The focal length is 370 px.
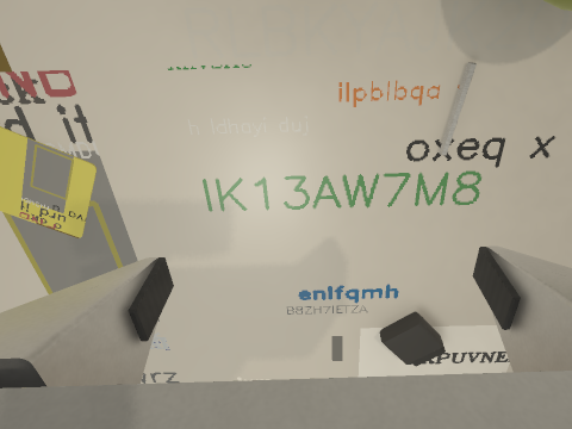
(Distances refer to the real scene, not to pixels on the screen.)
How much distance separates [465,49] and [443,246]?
0.112 meters

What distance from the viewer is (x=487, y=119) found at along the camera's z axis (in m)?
0.177

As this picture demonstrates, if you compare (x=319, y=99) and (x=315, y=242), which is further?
(x=315, y=242)

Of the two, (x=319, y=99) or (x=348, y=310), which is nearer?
(x=319, y=99)

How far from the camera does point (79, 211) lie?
224 mm

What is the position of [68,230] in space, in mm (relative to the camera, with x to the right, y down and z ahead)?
(-128, 10, 231)

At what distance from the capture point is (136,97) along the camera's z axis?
186 millimetres

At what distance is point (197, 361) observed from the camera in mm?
292

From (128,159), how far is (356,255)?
0.141 m

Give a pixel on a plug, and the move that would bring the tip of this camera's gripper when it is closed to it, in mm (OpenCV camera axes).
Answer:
[412,340], offset (78, 73, 148)

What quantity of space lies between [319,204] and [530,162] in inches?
4.57

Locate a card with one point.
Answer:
(12, 172)

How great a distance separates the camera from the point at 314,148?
0.193 metres

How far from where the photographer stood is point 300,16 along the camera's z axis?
16.1 centimetres

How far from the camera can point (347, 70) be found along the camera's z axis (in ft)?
0.562

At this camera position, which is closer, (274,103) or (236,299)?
(274,103)

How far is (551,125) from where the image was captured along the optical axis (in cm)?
17.6

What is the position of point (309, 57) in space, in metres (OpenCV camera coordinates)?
(0.011, -0.072, 0.170)

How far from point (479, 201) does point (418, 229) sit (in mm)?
37
